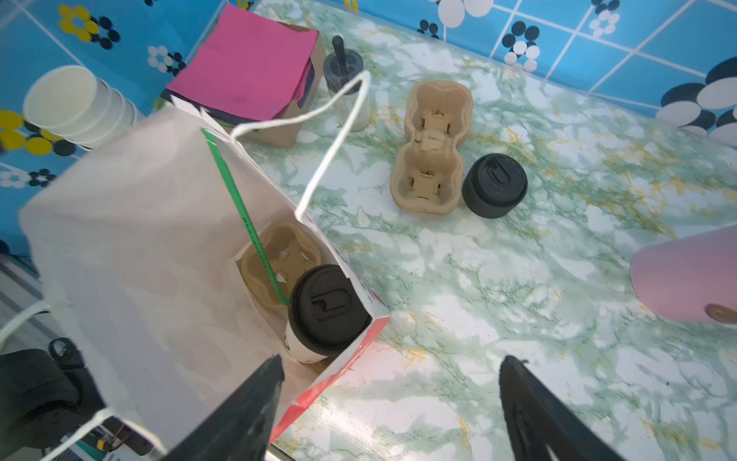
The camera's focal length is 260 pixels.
Looking at this shot, are the fingertips on the right side of the brown cup carrier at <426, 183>? (yes/no)
=> No
Reply with right or left: which side of the bag at <134, 229> is the brown cup carrier on in the image?
=> Right
To put the black sip lid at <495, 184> where the bag at <134, 229> is, should it go right or left in the photo?
=> Left
Relative to the black sip lid, is the bag at <134, 229> farther from or closer to the camera?
=> Closer
To be at the brown cup carrier, must the bag at <134, 229> go farther from the camera or closer to it?
=> Farther
